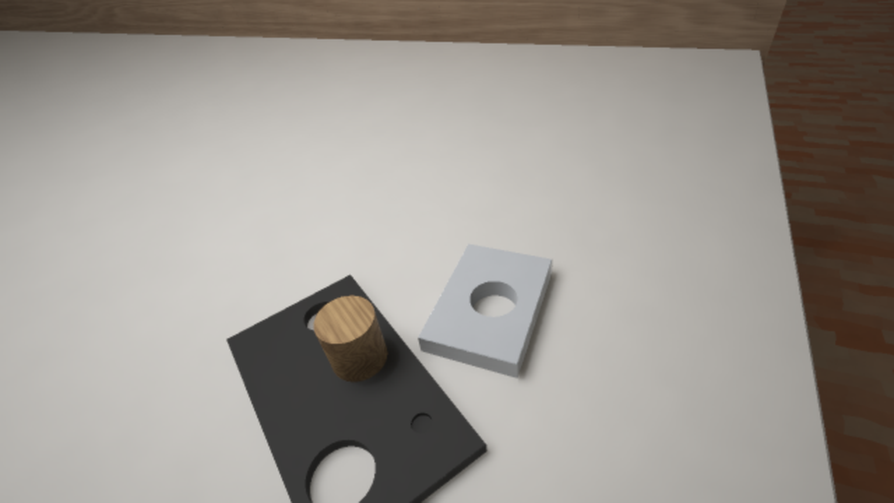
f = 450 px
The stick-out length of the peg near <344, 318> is 4.2 cm.
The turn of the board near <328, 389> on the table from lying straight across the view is 55 degrees.
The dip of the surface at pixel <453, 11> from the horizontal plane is 90 degrees.
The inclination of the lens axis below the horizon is 42 degrees.
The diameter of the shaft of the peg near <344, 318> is 3.9 cm.
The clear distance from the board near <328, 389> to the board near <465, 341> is 0.7 cm.
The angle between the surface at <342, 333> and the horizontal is 0 degrees.
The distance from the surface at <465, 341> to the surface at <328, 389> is 9.5 cm.
